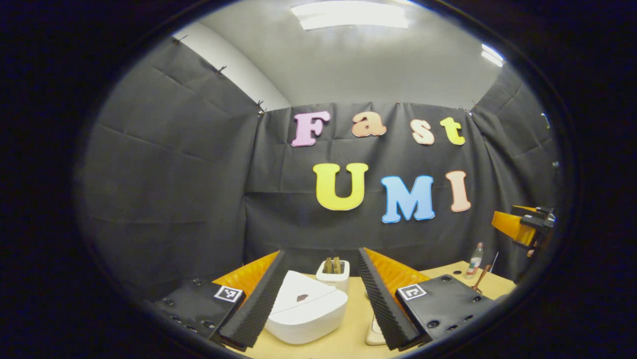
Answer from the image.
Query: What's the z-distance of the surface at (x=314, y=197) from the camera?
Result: The photo places the surface at (x=314, y=197) at a depth of 101.7cm.
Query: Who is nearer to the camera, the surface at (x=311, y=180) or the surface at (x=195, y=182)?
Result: When the surface at (x=311, y=180) and the surface at (x=195, y=182) are compared by distance to the camera, the closer is the surface at (x=195, y=182).
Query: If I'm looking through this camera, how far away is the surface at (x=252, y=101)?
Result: The surface at (x=252, y=101) sits 131.2cm from the camera.
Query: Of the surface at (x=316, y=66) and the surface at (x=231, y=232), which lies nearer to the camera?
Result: Between the surface at (x=316, y=66) and the surface at (x=231, y=232), the one closer to the camera is the surface at (x=231, y=232).
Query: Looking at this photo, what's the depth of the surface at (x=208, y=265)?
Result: The estimated depth of the surface at (x=208, y=265) from the camera is 69.7cm.
